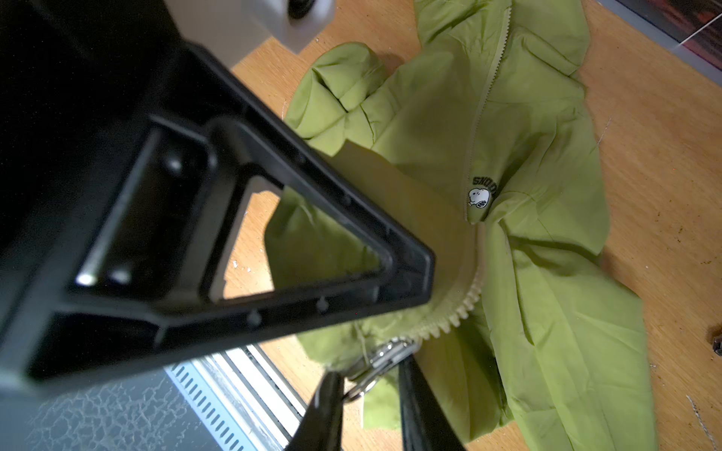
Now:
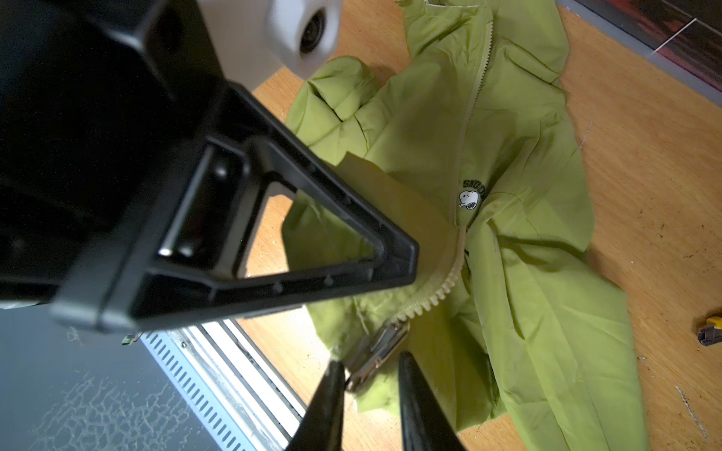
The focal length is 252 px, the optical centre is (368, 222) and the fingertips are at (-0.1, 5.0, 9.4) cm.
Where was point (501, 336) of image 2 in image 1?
[510, 341]
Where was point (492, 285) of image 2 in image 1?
[503, 289]
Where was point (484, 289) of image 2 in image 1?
[494, 292]
